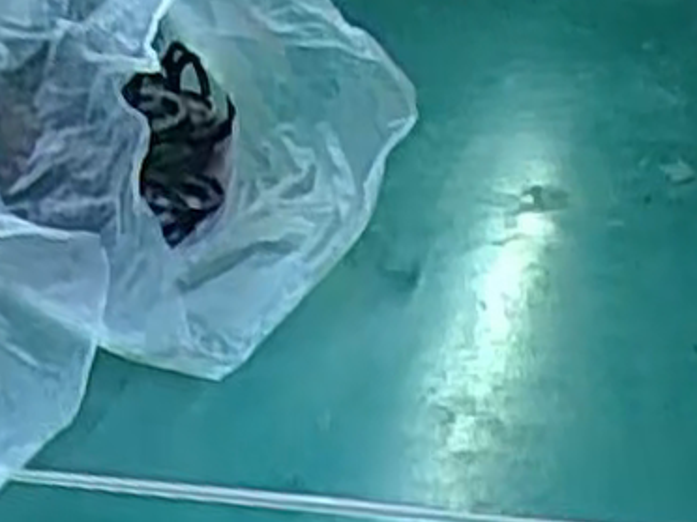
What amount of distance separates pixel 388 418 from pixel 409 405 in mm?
11

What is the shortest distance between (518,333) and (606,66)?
28.8 centimetres

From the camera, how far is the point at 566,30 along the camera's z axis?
816mm

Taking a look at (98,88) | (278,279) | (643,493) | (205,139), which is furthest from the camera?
(205,139)

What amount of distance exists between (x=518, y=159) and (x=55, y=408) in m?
0.280

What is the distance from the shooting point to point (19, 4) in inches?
21.27

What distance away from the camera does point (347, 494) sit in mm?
459

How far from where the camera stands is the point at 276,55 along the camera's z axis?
651mm

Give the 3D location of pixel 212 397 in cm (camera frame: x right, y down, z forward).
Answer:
(-5.2, 5.3, 52.6)

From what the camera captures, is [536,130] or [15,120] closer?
[15,120]

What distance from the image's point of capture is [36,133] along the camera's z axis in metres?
0.536

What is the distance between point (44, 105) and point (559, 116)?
0.982ft

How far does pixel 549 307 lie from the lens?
55.4 centimetres

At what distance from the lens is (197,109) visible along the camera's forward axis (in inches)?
27.75

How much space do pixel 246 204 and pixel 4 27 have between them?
0.158 metres

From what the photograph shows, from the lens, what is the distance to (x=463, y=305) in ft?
1.858

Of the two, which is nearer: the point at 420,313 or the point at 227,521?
the point at 227,521

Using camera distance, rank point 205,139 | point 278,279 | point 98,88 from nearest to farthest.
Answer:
point 98,88 → point 278,279 → point 205,139

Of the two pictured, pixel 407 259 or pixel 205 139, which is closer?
pixel 407 259

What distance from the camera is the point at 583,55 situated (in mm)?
780

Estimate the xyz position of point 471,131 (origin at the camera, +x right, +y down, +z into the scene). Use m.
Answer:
(0.065, -0.068, 0.711)

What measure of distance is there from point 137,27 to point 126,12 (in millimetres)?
11

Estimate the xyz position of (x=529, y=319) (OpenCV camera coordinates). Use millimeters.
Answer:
(72, 23, 545)
